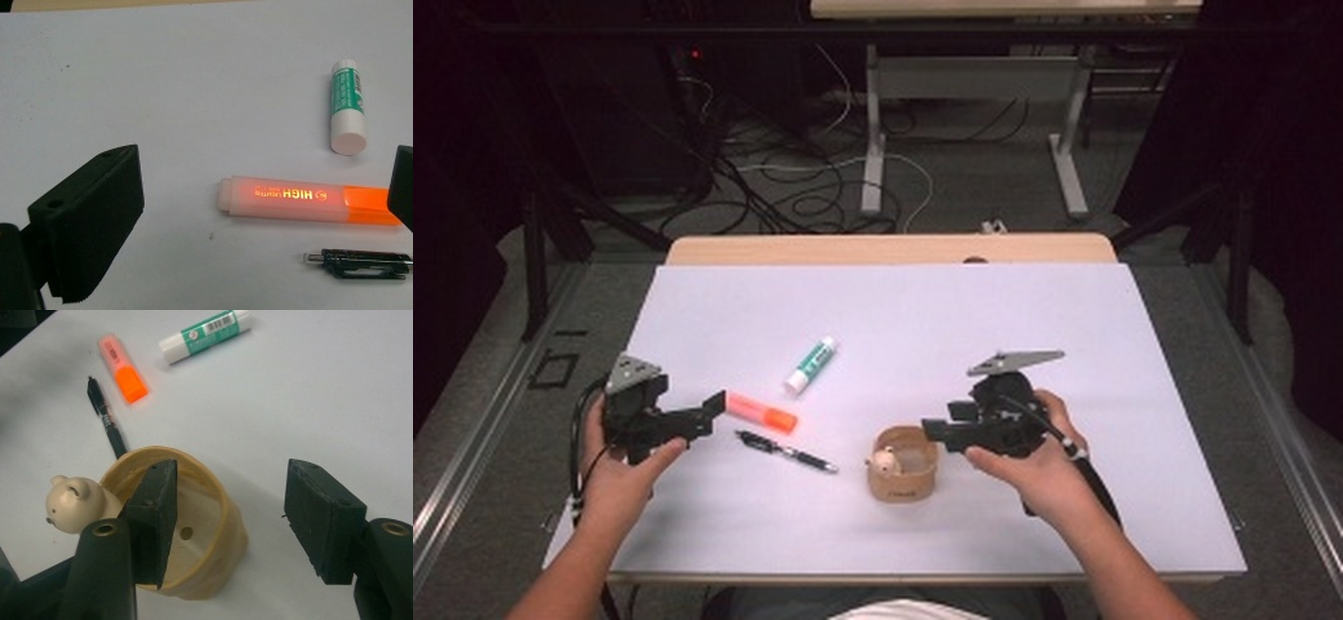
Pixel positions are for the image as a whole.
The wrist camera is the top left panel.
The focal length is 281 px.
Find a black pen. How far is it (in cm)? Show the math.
Location: (372, 265)
Endpoints: (375, 278), (375, 252)
Size in pixels = 278 - 252 = 26 px
Actual size ≈ 1.4 cm
Distance = focal length · actual size / size in pixels = 281 · 1.4 / 26 = 15.1 cm
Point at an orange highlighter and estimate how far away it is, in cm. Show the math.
Location: (306, 199)
Endpoints: (308, 219), (311, 183)
Size in pixels = √((311 - 308)² + (219 - 183)²) = 36 px
Actual size ≈ 2.3 cm
Distance = focal length · actual size / size in pixels = 281 · 2.3 / 36 = 18.0 cm
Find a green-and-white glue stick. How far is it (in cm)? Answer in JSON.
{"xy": [347, 107], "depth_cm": 21.8}
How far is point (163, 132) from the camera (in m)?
0.211
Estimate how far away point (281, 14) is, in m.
0.345
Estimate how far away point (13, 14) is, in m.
0.278
